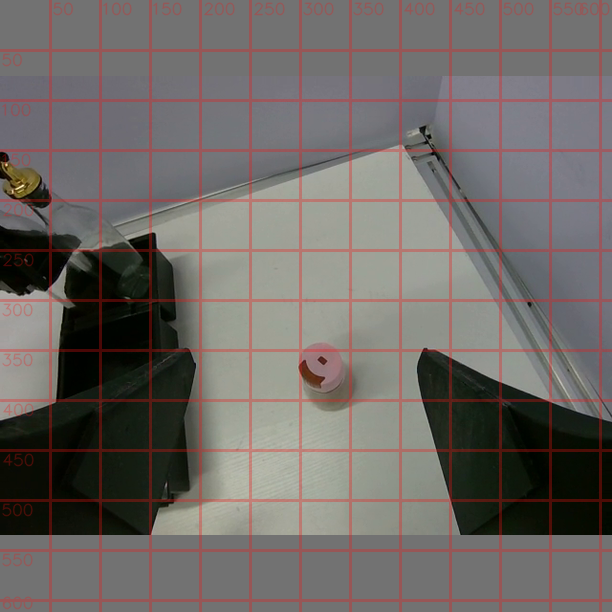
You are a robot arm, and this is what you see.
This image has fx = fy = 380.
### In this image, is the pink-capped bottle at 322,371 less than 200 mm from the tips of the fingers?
no

